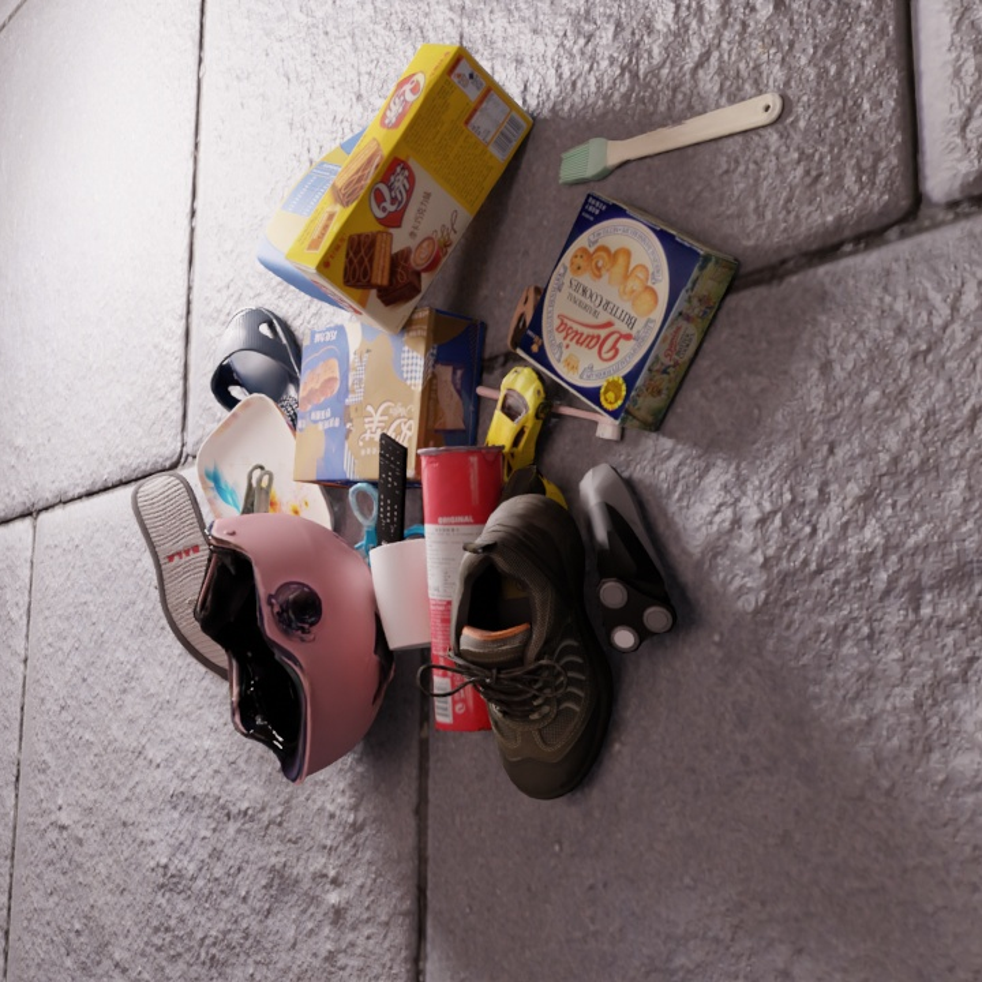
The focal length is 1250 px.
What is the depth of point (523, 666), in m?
0.862
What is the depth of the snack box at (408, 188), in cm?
109.6
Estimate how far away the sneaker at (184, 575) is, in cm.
143.0
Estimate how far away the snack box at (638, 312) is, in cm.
96.9
